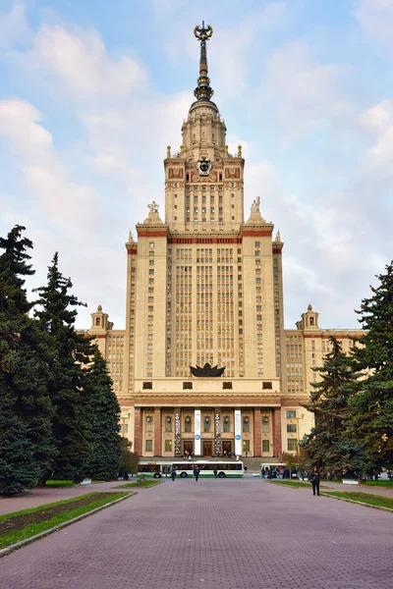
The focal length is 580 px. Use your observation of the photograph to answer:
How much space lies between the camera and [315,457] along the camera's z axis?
4841 centimetres

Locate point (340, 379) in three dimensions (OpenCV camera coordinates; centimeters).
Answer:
(1227, 725, 4934)

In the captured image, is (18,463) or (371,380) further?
(371,380)

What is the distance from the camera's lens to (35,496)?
2850cm

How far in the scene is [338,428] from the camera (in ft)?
157

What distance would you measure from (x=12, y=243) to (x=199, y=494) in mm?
17894

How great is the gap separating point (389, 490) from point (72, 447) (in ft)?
65.5

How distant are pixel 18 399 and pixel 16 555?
63.9ft

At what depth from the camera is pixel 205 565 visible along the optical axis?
10977mm

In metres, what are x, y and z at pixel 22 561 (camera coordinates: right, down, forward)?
(-3.37, 5.15, 11.17)

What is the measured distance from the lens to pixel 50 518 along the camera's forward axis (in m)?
17.5

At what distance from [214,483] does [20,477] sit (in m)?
24.7

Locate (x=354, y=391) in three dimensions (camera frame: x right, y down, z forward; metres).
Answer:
(12.25, 7.52, 44.97)

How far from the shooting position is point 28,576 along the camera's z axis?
32.4ft

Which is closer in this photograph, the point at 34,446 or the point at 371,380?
the point at 34,446

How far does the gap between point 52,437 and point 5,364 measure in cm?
889

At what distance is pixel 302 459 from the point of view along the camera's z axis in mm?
56969

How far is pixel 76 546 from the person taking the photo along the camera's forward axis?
12.9m

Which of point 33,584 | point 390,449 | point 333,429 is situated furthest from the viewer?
point 333,429

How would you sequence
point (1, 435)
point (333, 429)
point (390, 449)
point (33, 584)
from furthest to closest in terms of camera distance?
point (333, 429), point (390, 449), point (1, 435), point (33, 584)

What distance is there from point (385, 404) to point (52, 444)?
67.5ft

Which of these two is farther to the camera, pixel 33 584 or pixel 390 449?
pixel 390 449

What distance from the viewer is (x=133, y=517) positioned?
1919 cm
